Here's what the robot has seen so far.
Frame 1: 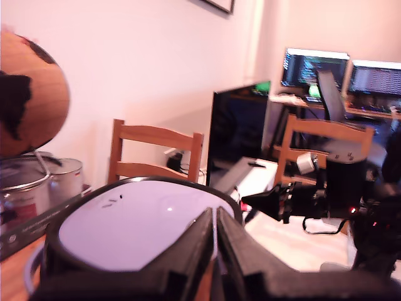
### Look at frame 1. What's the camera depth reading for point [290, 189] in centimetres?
51.3

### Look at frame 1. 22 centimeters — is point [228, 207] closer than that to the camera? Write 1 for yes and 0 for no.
0

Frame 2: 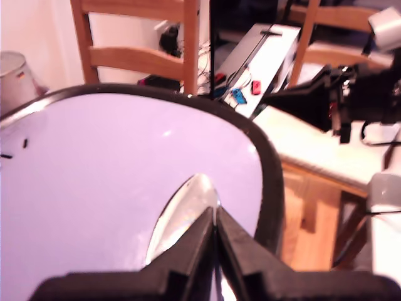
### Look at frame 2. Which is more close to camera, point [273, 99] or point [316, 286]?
point [316, 286]

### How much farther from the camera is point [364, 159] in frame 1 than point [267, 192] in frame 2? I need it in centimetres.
29.2

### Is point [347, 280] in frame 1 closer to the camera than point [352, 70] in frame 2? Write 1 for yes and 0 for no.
1

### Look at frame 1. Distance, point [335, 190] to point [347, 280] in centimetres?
44.7

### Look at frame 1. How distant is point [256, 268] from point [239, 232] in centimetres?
2.4

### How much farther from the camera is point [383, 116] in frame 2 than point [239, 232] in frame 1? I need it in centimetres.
20.3

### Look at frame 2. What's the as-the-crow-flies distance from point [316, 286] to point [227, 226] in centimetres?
5.6

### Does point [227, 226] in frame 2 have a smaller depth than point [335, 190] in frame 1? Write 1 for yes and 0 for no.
1

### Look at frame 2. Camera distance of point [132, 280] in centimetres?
5.6

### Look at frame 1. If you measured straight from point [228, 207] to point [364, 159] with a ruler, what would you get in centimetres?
23.8

